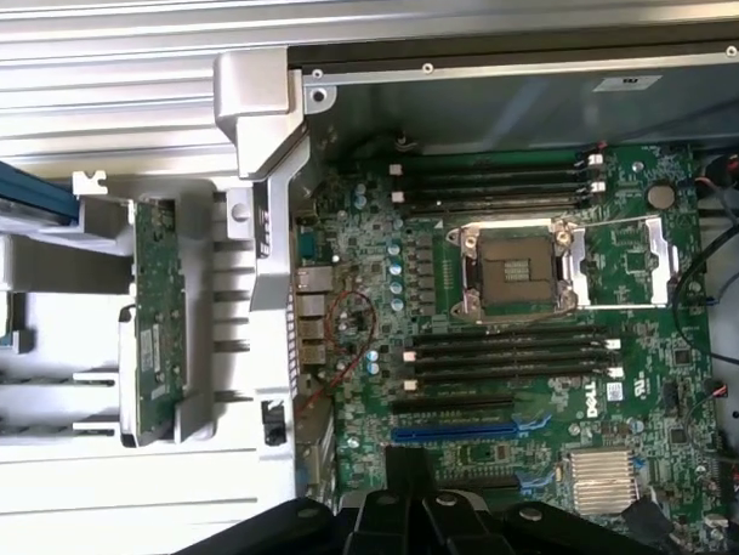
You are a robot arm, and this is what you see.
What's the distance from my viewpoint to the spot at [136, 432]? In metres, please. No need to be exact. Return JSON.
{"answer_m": 0.30}
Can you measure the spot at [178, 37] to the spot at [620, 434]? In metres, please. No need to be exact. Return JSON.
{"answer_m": 0.47}
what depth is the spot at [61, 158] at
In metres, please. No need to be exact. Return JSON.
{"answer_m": 0.39}
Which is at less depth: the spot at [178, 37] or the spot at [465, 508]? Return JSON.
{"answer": "spot at [465, 508]"}
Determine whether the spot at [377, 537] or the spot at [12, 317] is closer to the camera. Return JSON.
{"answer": "spot at [377, 537]"}
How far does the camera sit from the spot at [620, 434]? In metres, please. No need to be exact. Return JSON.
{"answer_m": 0.36}
